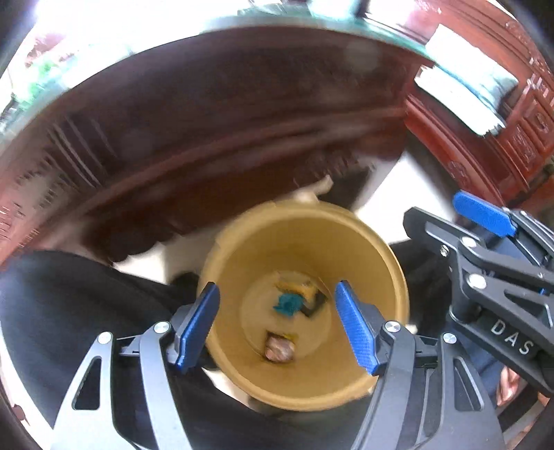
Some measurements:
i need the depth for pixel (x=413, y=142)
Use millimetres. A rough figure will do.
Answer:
689 mm, roughly.
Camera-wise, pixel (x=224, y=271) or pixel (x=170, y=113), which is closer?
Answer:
Pixel (x=170, y=113), by the look of it.
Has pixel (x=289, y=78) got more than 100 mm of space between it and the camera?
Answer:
Yes.
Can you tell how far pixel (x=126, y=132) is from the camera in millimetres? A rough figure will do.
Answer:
Estimated at 139 mm.
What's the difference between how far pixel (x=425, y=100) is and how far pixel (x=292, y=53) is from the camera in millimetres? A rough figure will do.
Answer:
The gap is 355 mm.
